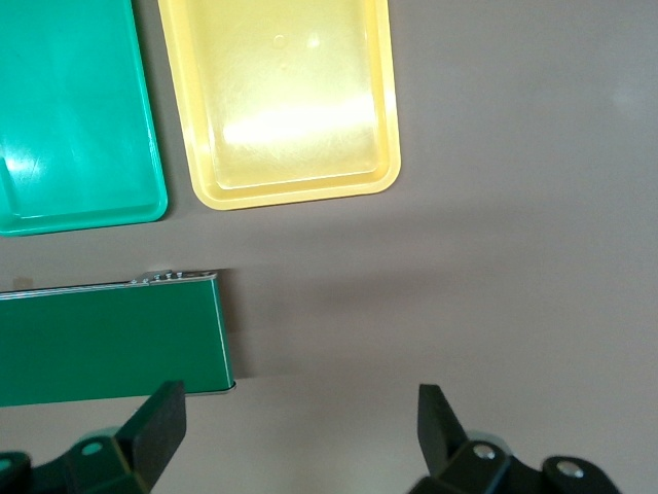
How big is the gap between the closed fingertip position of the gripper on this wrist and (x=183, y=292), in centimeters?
37.4

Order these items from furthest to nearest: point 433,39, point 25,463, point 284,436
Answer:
1. point 284,436
2. point 433,39
3. point 25,463

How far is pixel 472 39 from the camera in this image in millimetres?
484

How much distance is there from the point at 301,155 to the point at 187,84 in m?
0.164

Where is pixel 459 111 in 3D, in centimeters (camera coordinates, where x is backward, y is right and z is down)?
(-50.2, 16.1, -17.4)

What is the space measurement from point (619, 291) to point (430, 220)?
28.4 centimetres

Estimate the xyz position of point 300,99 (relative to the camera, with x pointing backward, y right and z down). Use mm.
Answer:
(-505, -39, -190)

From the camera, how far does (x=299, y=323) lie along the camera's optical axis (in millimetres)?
569

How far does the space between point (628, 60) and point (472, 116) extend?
197mm

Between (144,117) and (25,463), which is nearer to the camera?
(25,463)

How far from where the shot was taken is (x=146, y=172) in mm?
529

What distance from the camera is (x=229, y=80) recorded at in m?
0.503

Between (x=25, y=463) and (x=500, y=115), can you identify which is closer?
(x=25, y=463)

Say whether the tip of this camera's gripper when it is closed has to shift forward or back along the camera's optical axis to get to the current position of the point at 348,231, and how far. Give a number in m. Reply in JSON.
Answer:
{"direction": "forward", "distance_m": 0.375}

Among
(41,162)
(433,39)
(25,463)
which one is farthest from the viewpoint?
(41,162)

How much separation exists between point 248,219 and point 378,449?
0.401 metres

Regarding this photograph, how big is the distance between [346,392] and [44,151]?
0.537m

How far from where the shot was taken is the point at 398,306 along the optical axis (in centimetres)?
55.9

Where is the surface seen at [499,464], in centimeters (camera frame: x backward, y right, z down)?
(-9.9, 4.2, 5.4)

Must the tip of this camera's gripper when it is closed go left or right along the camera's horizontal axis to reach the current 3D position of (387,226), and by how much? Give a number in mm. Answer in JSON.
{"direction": "right", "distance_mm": 85}

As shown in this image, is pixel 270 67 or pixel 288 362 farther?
pixel 288 362

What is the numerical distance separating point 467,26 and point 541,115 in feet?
0.475

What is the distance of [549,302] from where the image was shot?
55.2 centimetres

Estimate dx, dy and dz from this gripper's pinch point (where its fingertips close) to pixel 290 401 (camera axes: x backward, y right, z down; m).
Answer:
(-0.433, -0.051, 0.170)

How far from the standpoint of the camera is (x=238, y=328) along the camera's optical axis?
0.574 metres

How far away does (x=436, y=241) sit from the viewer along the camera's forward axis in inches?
21.19

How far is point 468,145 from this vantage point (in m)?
0.511
